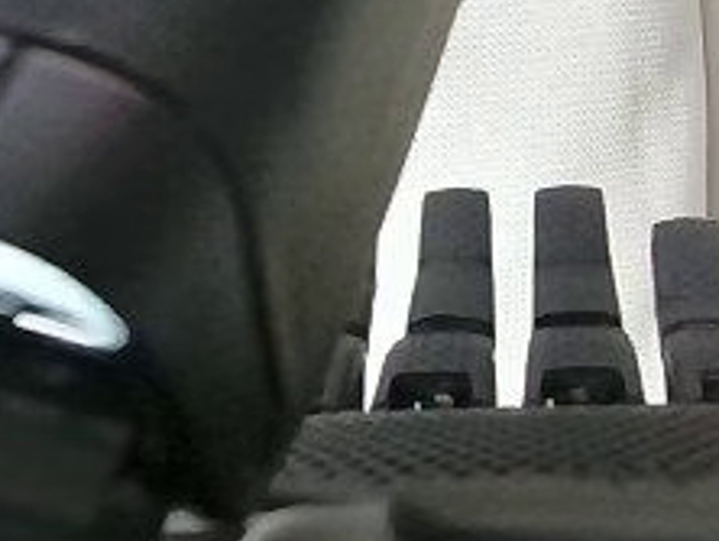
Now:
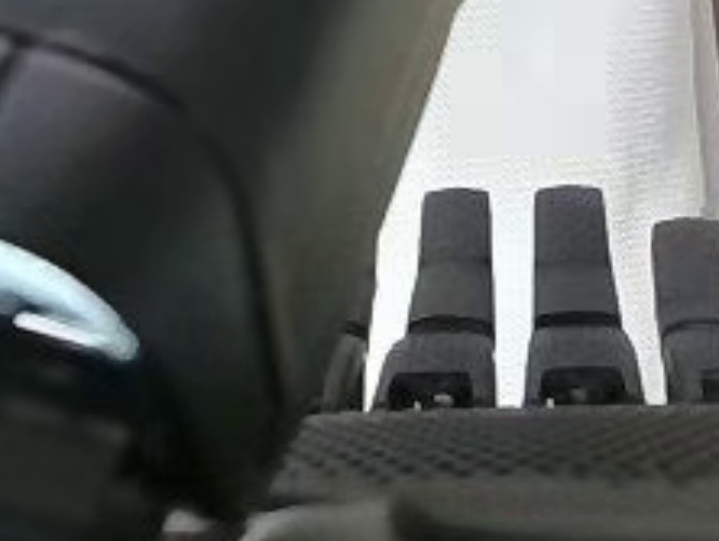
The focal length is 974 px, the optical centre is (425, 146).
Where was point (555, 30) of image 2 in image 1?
out of view
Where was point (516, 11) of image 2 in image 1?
out of view
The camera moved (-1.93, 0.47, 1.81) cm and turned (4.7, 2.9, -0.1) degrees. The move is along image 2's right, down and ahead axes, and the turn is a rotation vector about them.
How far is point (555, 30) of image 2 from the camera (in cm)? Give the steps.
Match in image 1: out of view, so can't triangulate
Depth ≈ 43.4 cm
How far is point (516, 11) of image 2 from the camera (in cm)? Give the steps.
Match in image 1: out of view, so can't triangulate
Depth ≈ 42.9 cm
